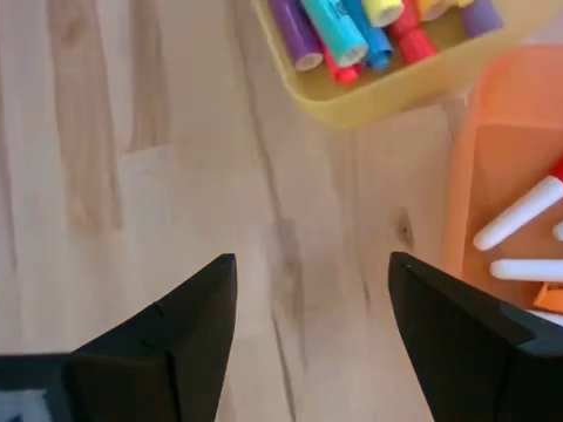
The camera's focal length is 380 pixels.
Q: Which is nearer to the camera, would you say: the spot at pixel (93, 53) or the spot at pixel (300, 167)?
A: The spot at pixel (300, 167).
Q: If I'm looking through this camera, how far away is the spot at pixel (364, 212), in centimetres?
A: About 22 cm.
Q: From the camera, how far is the spot at pixel (117, 178), in centimetres?
A: About 26 cm.
Q: What's the z-distance of the spot at pixel (252, 301) from the camera, in centimetres?
A: About 23 cm.
Q: Work out how far the spot at pixel (202, 231) is from the camera's viewpoint. Give it in centimetres.
A: About 24 cm.
Q: What distance is the spot at pixel (68, 21) from the camera at, in centimetres?
A: About 28 cm.
Q: how far is the spot at pixel (300, 167) from the spot at pixel (117, 178) in real life
Give it in centimetres.
A: About 12 cm.
